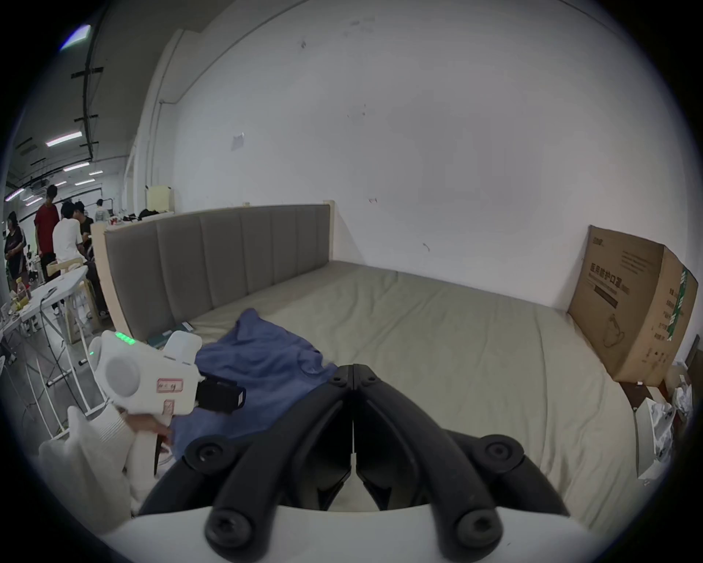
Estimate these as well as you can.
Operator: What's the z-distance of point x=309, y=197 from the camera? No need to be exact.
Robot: approximately 132 cm
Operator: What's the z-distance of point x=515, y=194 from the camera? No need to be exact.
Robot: approximately 76 cm
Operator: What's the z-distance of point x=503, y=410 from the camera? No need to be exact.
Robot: approximately 31 cm
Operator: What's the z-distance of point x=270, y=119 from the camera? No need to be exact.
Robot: approximately 127 cm
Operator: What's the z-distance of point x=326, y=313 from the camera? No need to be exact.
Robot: approximately 69 cm
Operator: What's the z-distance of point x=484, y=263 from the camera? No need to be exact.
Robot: approximately 95 cm
